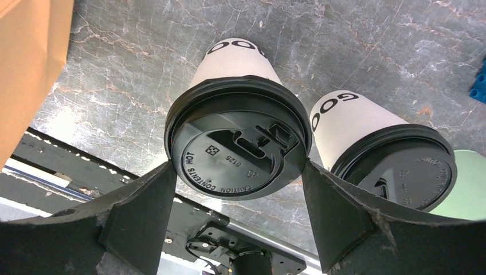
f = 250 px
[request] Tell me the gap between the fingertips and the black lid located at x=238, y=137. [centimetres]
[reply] 3.1
